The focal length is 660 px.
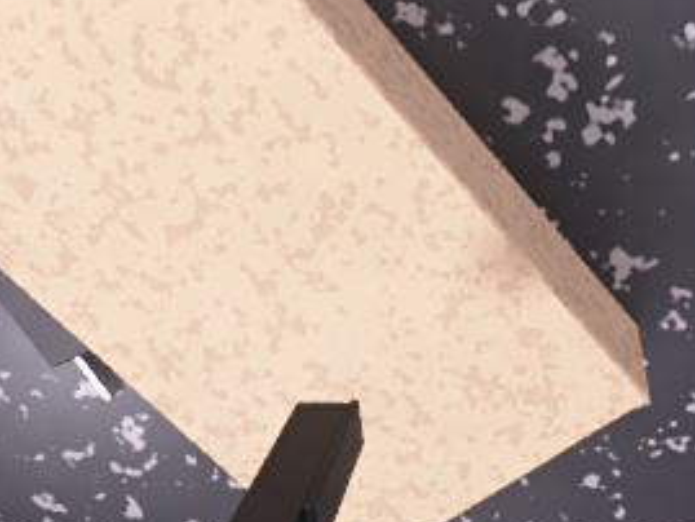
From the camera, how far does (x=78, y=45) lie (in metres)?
0.151

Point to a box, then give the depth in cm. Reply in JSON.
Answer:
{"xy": [251, 189], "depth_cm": 15.2}

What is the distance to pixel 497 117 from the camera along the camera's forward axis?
0.161 meters

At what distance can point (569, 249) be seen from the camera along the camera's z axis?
166mm

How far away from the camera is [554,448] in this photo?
0.511 feet

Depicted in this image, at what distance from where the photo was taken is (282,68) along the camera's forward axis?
138mm
